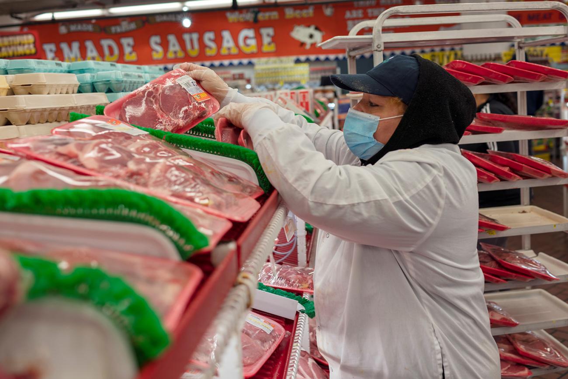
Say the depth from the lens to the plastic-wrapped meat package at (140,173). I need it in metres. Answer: roughly 1.16 m
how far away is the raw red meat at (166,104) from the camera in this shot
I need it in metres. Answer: roughly 1.54 m
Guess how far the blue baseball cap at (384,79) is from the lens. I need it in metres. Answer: roughly 1.62 m
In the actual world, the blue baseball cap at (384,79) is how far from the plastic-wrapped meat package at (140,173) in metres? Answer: roughly 0.71 m
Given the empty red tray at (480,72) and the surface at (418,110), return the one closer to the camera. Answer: the surface at (418,110)
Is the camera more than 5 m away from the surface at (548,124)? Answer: nope
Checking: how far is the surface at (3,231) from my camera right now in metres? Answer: roughly 0.96 m
